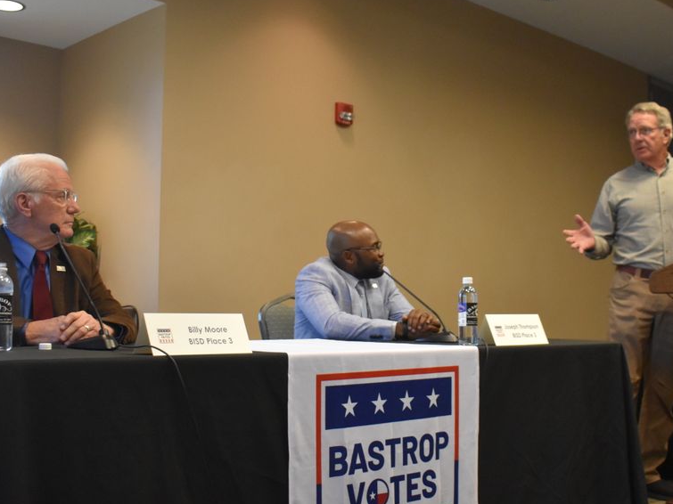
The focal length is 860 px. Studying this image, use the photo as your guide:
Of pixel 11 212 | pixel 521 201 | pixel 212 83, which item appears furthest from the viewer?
pixel 521 201

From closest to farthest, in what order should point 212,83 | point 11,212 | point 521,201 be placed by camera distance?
point 11,212 < point 212,83 < point 521,201

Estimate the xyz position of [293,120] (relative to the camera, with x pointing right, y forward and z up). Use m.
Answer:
(-0.22, 4.51, 0.69)

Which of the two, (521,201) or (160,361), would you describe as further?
(521,201)

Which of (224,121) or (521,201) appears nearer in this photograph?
(224,121)

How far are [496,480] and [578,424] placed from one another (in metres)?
0.38

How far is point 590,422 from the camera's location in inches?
100

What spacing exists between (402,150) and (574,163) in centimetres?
185

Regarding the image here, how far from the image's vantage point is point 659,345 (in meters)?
3.50

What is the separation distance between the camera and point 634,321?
3.53m

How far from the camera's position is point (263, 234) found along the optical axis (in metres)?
4.36

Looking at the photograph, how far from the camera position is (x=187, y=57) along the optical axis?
4153mm

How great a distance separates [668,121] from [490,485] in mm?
2076

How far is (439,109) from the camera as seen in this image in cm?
526

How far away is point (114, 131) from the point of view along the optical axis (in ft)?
14.5

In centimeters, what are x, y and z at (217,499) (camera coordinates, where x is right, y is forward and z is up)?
(-24, 173, -50)

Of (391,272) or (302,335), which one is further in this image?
(391,272)

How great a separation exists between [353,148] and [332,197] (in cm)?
32

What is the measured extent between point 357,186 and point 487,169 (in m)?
1.18

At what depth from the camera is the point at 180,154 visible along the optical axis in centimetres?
411

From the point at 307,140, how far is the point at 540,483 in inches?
103

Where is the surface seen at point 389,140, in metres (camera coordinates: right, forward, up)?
(0.31, 4.98, 0.65)

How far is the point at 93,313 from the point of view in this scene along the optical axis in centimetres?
253
